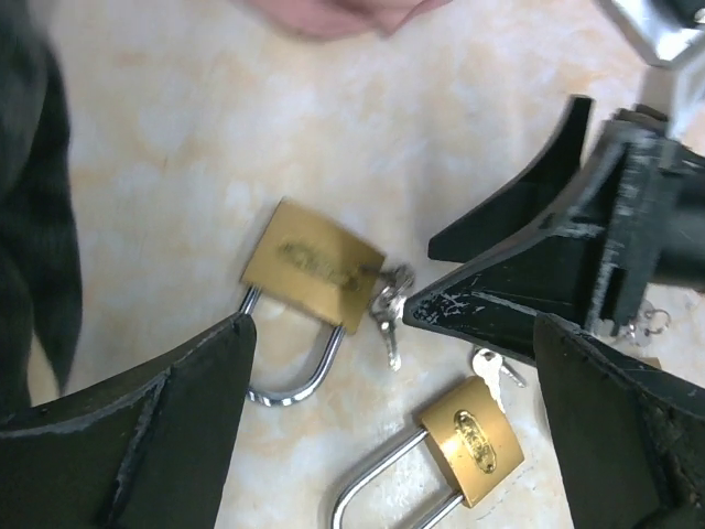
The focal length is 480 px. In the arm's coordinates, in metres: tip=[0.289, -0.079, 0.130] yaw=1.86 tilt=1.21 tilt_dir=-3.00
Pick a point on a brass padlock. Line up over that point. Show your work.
Brass padlock: at (466, 432)
Where the gripper would land: (311, 364)
Offset right in the picture ≈ 0.085 m
Offset up in the picture ≈ -0.035 m
Picture right, in the arm's axes = (cos(yaw), sin(yaw)) = (cos(1.86), sin(1.86)) = (-0.285, 0.958)
Picture up, in the arm's axes = (-sin(yaw), cos(yaw)) = (-0.958, -0.285)
Move = offset right × picture right + offset up × picture up = 0.085 × (-0.285, 0.958) + (-0.035) × (-0.958, -0.285) = (0.009, 0.091) m
New position = tip + move = (0.289, -0.079) + (0.009, 0.091) = (0.298, 0.012) m
Length of the move = √(0.009² + 0.091²) = 0.091 m
Lined up already (within 0.02 m)? 0.091 ≥ 0.02, so no
